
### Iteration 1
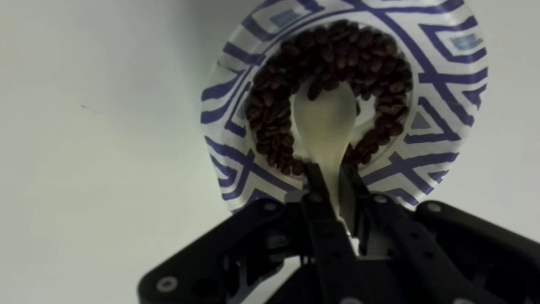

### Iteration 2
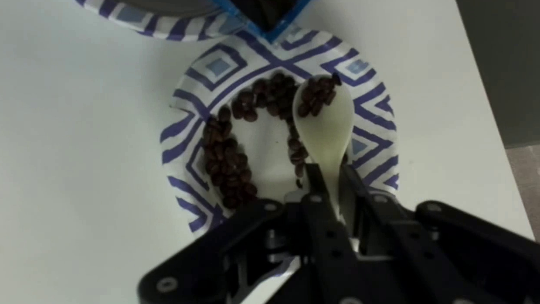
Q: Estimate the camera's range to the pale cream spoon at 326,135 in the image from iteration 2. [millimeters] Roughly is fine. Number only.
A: 174
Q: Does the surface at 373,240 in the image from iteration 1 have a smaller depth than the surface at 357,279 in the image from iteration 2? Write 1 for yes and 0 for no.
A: 0
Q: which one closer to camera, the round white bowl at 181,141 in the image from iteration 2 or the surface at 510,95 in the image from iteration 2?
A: round white bowl at 181,141 in the image from iteration 2
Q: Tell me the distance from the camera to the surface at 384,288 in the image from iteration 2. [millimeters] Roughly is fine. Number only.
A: 84
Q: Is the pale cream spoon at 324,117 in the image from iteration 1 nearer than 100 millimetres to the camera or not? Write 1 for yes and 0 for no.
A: 0
